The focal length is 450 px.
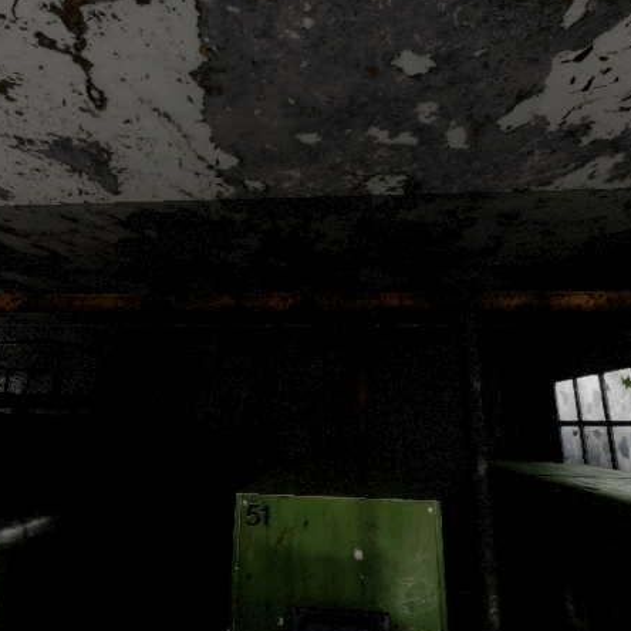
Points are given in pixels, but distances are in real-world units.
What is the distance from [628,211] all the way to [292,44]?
5944mm

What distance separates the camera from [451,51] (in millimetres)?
3968

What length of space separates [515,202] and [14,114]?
21.7 feet

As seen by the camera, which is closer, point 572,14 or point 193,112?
point 572,14

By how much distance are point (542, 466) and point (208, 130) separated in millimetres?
8398

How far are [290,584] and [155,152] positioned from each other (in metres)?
5.04

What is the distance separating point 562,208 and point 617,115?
2.23 m

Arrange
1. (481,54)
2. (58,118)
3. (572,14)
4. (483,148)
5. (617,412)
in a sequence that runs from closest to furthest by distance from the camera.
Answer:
(572,14) < (481,54) < (58,118) < (483,148) < (617,412)

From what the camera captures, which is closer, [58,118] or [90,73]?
[90,73]

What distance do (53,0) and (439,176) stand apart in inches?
183

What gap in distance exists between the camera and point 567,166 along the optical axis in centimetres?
582

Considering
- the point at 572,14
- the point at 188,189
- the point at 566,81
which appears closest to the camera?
the point at 572,14

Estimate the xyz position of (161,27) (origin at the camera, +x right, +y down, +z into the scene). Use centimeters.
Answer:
(-132, -246, 369)

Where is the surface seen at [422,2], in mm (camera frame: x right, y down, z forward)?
(843, -2484, 3476)

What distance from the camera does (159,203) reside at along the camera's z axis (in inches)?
271

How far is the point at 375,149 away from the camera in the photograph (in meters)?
5.45

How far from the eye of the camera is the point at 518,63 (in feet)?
13.5

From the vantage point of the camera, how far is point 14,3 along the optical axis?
345cm

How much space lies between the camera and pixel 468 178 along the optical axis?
240 inches

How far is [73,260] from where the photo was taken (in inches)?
373

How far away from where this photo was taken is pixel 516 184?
20.5 ft

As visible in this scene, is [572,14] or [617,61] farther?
[617,61]

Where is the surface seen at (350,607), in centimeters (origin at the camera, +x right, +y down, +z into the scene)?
(31, 271, 445)
